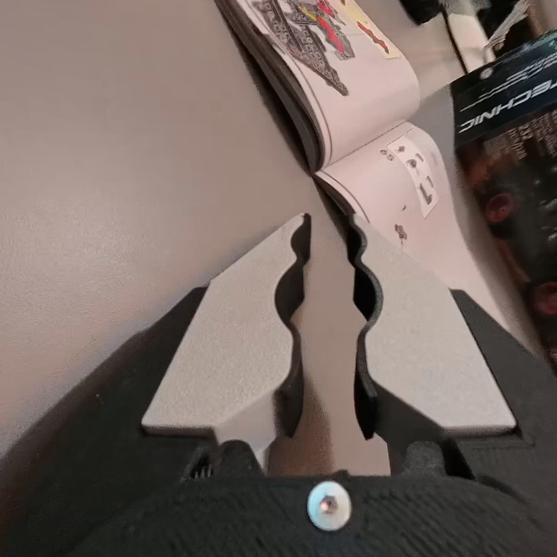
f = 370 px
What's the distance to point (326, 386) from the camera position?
about 6.1 in

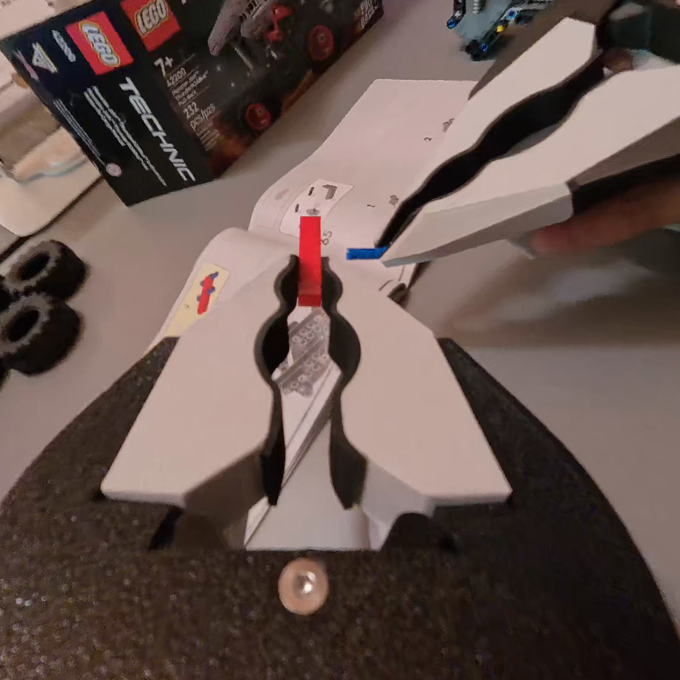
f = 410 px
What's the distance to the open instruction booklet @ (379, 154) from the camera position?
about 11.5 in

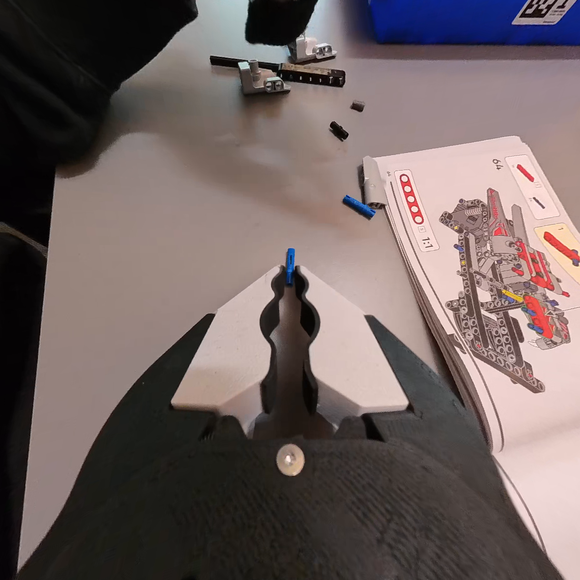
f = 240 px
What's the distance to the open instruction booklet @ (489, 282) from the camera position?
about 6.0 in

